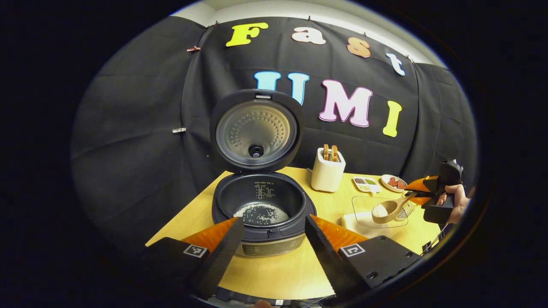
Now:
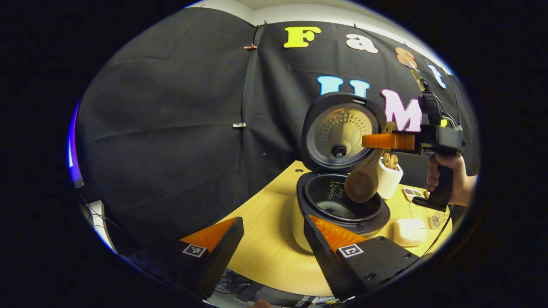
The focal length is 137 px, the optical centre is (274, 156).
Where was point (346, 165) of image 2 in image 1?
[269, 163]
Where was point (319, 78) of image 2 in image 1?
[256, 75]
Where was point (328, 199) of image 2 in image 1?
[258, 199]
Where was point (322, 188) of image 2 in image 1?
[246, 189]
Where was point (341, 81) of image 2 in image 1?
[278, 75]
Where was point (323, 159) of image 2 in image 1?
[241, 160]
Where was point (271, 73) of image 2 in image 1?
[209, 74]
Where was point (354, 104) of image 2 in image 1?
[260, 100]
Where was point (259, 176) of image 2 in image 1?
[205, 179]
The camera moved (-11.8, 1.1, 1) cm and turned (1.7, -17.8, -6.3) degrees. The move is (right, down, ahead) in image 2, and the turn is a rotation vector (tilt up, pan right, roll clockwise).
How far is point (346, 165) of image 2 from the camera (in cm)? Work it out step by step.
Match in image 1: (269, 163)
Lens distortion: too large to triangulate
Estimated depth: about 37.8 cm
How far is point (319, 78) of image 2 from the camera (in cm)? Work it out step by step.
Match in image 1: (256, 75)
Lens distortion: too large to triangulate
Estimated depth: about 72.2 cm
